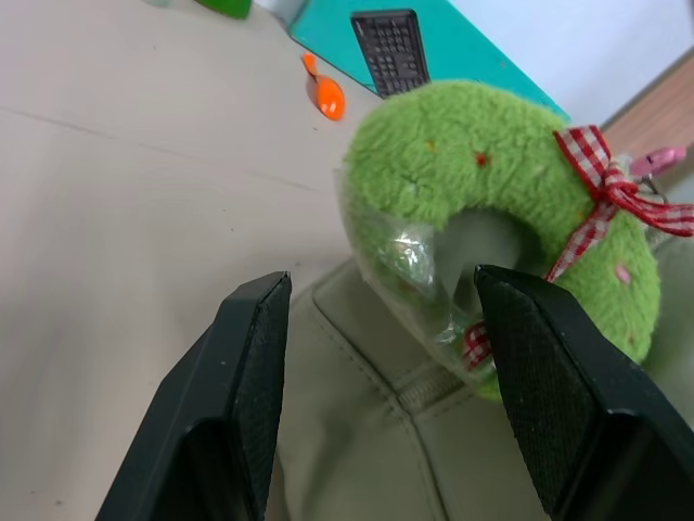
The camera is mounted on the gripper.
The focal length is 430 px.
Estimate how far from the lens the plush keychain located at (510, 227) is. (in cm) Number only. 10.4
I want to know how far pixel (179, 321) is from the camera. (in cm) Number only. 18.9
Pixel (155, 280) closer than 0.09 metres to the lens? no
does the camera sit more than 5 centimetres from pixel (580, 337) yes
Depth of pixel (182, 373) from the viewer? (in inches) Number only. 2.6
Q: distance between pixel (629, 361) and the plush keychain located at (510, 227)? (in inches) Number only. 1.9
